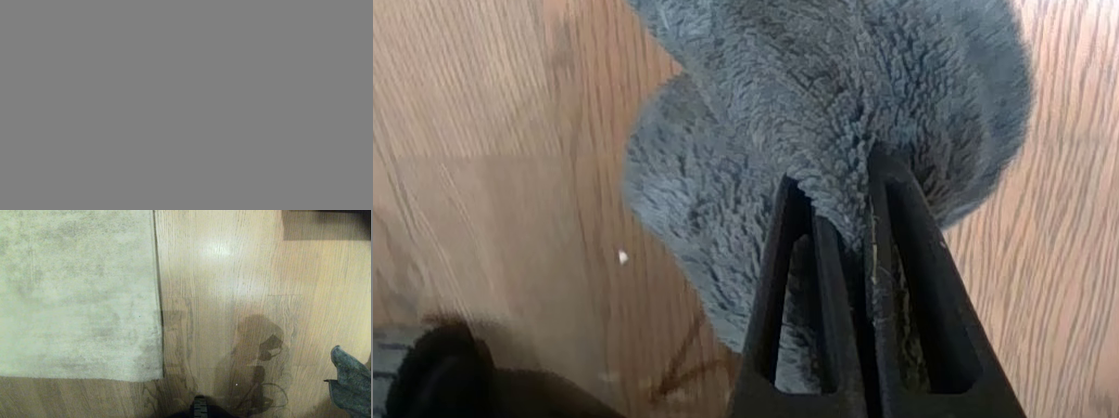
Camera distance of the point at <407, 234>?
Somewhere near 55.0cm.
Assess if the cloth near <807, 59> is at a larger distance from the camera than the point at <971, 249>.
Nope
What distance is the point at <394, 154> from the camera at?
Roughly 52.2cm.
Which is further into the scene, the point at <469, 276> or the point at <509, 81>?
The point at <469, 276> is further.
